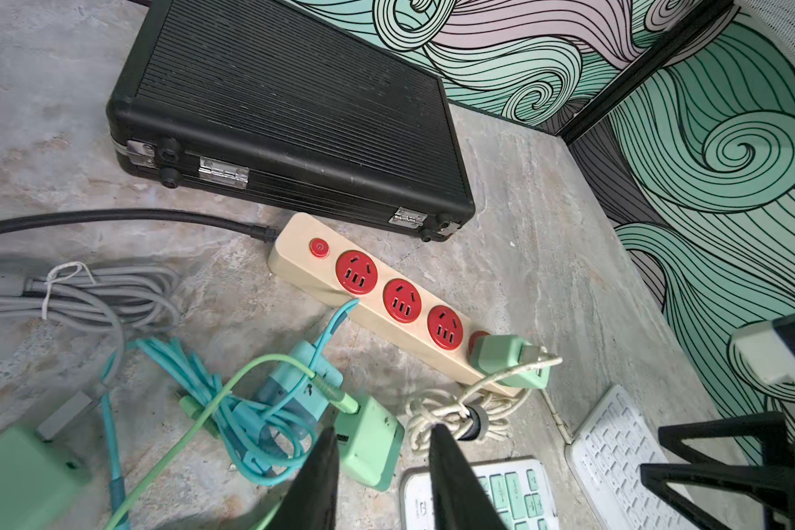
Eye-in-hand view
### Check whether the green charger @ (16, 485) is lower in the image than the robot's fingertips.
Yes.

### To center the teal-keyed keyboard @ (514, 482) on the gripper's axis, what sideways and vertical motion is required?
Right by 10.9cm; down by 19.2cm.

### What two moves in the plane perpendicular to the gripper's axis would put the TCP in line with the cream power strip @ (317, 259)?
Left by 5.3cm; down by 2.7cm.

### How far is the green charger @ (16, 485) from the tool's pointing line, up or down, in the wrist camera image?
Down by 5.4cm.

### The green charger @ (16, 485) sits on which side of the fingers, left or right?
Left.

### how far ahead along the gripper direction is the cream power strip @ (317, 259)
15.7cm.

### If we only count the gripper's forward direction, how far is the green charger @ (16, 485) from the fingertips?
1.6cm.

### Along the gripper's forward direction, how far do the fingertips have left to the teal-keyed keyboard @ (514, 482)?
9.4cm.

